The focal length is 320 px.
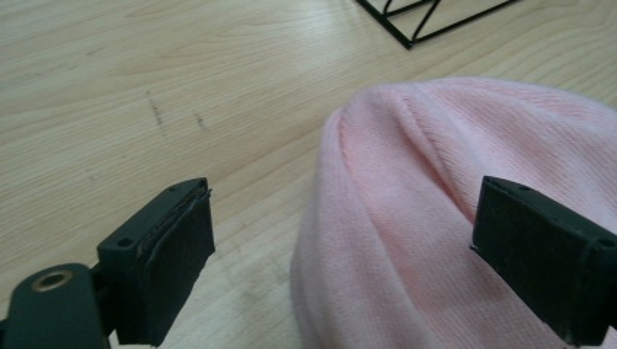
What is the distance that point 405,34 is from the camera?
22.1cm

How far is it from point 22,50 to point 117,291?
0.24 metres

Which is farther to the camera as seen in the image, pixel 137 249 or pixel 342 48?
pixel 342 48

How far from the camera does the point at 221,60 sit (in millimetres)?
208

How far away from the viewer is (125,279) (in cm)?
6.1

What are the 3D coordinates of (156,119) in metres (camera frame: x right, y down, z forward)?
(-0.090, -0.032, 0.185)

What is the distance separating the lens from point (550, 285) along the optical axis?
70 millimetres

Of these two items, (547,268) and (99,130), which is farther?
(99,130)

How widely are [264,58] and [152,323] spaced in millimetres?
180

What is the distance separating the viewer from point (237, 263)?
146 mm

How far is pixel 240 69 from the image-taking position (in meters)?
0.20

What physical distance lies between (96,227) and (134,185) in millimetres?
26

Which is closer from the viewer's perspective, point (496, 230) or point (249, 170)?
point (496, 230)

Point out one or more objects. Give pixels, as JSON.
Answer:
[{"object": "pink hat", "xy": [437, 175]}]

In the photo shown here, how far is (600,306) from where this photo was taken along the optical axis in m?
0.06

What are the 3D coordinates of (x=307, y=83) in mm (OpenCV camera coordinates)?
(-1, -57, 199)

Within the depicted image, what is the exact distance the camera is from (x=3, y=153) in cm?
17.4
